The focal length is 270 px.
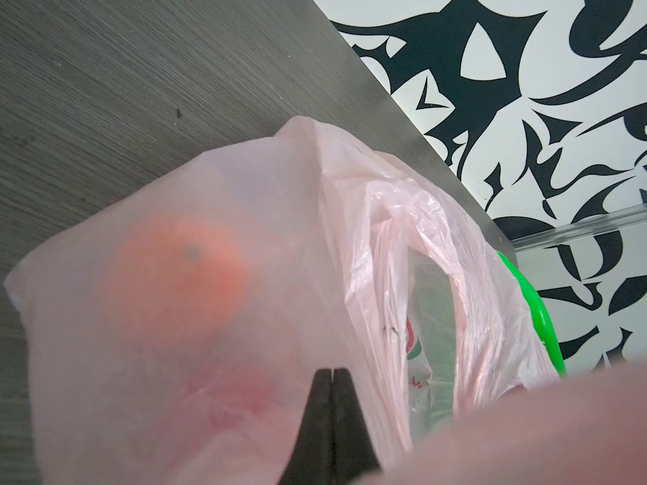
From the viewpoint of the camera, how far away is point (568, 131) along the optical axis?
0.568 metres

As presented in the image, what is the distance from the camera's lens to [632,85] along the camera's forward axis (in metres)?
0.476

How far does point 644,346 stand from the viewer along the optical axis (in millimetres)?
606

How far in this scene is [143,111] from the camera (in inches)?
8.09

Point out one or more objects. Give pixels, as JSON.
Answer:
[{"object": "reddish fruit", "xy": [234, 399]}]

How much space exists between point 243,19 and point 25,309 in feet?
1.052

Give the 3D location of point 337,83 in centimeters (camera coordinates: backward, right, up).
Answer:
(-40.1, 2.2, 22.6)

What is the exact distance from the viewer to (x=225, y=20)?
0.284m

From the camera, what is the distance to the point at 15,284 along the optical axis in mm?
142

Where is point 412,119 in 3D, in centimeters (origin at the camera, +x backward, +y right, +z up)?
(-59.5, 20.1, 25.9)

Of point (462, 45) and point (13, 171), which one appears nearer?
point (13, 171)

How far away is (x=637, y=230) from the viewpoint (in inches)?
27.02

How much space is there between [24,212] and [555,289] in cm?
104.6

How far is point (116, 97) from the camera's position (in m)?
0.195

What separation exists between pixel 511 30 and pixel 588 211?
57.3cm

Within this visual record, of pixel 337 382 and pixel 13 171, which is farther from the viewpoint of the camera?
pixel 13 171

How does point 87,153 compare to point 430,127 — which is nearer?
point 87,153

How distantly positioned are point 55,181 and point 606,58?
762mm
